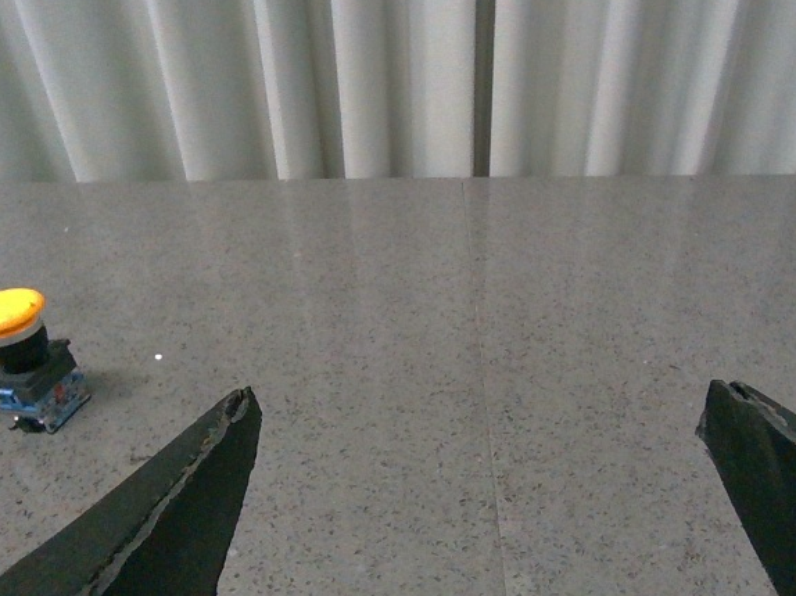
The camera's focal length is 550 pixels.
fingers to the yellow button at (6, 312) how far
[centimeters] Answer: 28.6 cm away.
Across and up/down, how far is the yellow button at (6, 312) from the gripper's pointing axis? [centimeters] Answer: The gripper should go 22.2 cm left and 8.7 cm down.
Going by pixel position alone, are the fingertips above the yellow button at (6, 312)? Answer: No.
